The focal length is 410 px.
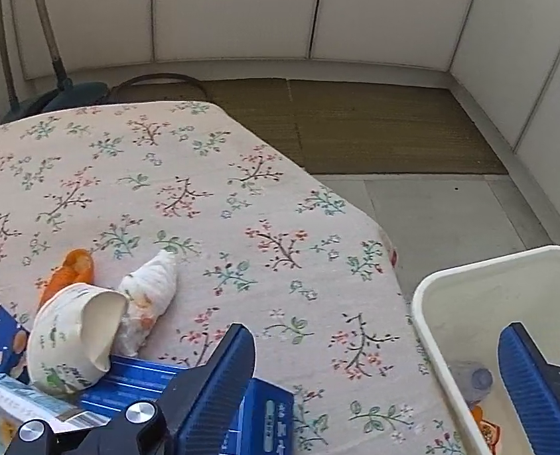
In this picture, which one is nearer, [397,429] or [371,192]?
[397,429]

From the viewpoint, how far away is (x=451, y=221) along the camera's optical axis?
744mm

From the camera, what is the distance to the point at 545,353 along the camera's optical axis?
0.40 metres

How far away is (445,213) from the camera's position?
75.9 cm

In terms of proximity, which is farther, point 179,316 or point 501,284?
point 501,284

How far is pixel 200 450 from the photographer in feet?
0.25

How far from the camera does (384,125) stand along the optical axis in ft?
3.11

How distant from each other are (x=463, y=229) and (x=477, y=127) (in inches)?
16.24

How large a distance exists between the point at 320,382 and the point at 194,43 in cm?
90.0

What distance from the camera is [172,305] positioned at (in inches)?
12.12

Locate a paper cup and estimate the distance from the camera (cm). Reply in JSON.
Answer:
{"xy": [77, 335], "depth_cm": 20.6}

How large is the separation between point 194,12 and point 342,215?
744 millimetres

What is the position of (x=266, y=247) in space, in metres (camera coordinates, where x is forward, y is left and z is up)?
(0.350, 0.012, -0.016)

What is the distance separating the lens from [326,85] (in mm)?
1054

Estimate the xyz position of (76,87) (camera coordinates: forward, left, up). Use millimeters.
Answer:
(778, 459, 293)

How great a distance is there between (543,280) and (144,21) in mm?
969

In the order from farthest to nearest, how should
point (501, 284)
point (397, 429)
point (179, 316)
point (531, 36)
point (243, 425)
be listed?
point (531, 36) > point (501, 284) > point (179, 316) > point (397, 429) > point (243, 425)

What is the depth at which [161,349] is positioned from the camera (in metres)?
0.28
